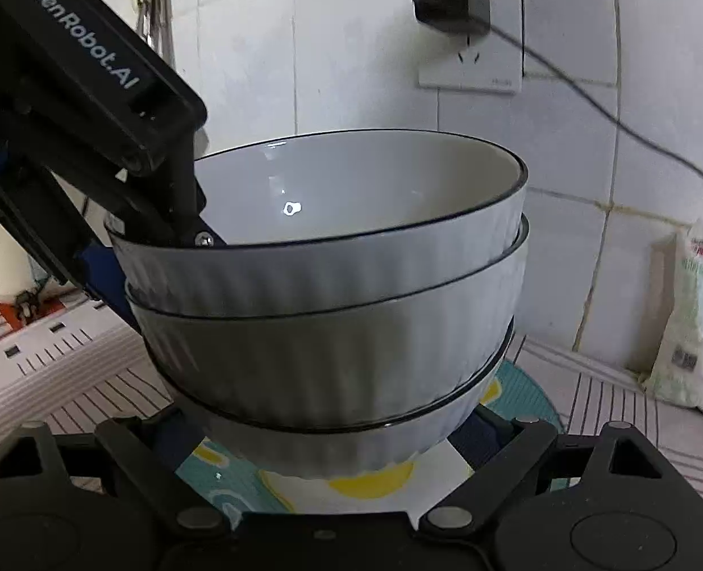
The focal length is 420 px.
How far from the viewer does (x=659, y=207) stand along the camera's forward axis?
0.248 m

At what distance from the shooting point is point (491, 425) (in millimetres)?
100

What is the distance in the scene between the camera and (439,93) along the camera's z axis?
31.0cm

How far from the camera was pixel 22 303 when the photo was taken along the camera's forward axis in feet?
1.135

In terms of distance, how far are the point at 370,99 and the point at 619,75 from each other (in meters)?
0.209

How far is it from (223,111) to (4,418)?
37.8 centimetres

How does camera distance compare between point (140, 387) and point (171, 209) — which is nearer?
point (171, 209)

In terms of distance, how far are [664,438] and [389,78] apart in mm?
348

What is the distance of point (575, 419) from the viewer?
243 mm

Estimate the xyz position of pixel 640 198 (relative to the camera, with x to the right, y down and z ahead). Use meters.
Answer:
(0.214, -0.067, 0.255)

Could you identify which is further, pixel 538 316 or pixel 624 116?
pixel 538 316

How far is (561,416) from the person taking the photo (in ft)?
0.809

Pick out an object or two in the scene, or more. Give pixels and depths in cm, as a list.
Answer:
- teal plate [239, 480]: 17.2 cm

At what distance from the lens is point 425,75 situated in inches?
12.14

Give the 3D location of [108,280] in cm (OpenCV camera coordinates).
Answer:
(-8.0, -0.2, 12.3)

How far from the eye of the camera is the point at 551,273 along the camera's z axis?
1.035ft

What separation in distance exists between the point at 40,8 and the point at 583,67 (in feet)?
1.035
